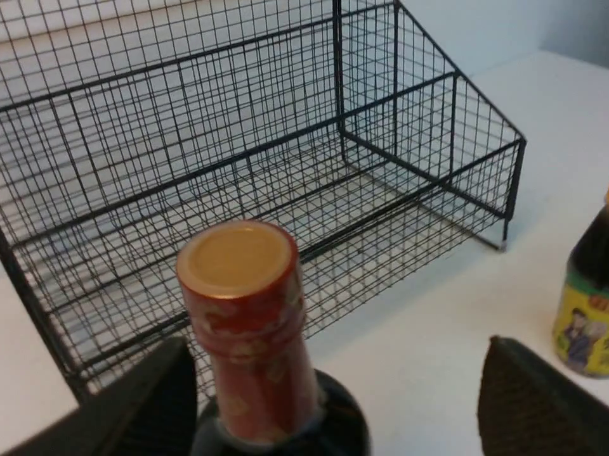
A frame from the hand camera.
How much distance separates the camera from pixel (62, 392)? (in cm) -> Close to 45.2 cm.
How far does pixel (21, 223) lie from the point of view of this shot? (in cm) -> Roughly 53.2 cm from the viewpoint.
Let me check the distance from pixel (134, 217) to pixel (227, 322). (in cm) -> Close to 48.5 cm.
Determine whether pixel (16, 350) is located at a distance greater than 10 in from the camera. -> Yes
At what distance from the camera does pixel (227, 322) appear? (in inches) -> Roughly 5.5 in from the viewpoint.
